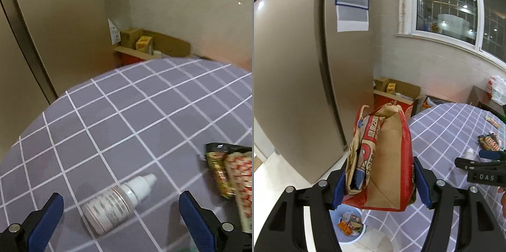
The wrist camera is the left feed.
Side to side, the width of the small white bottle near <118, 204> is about 2.4 cm.
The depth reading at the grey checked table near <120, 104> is 16.8 cm.
